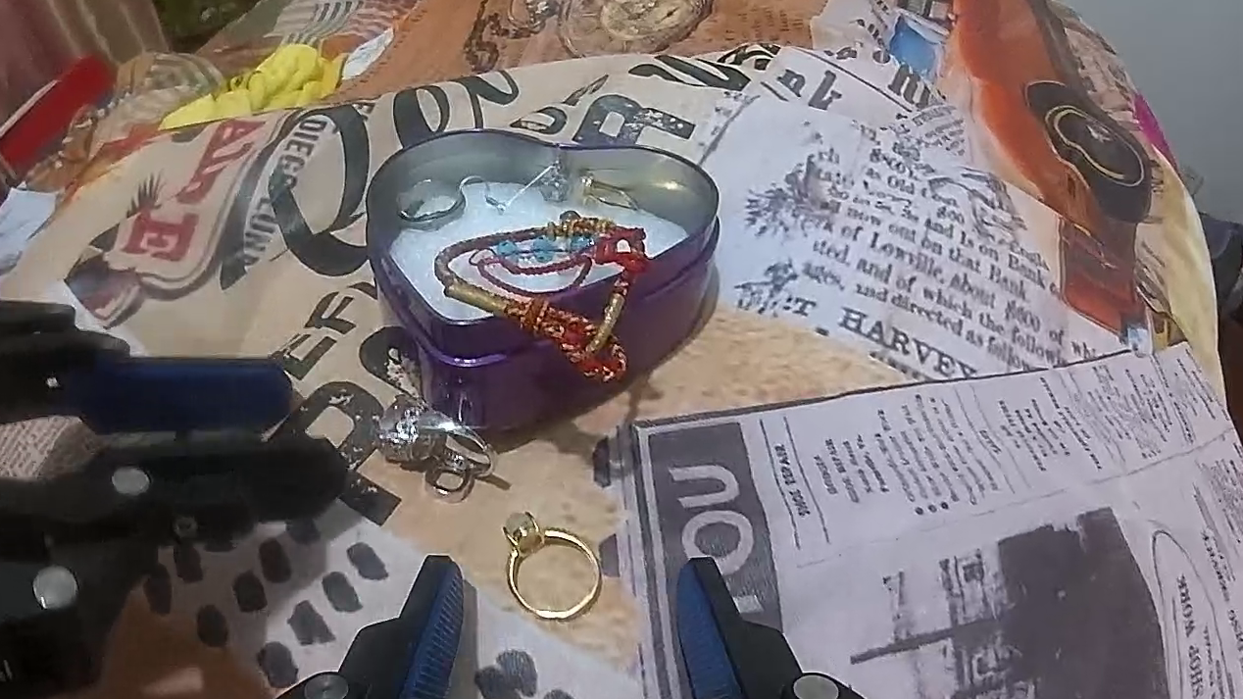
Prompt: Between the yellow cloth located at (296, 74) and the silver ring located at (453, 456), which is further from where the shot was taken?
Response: the yellow cloth

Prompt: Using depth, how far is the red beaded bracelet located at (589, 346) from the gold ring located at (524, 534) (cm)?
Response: 4.5 cm

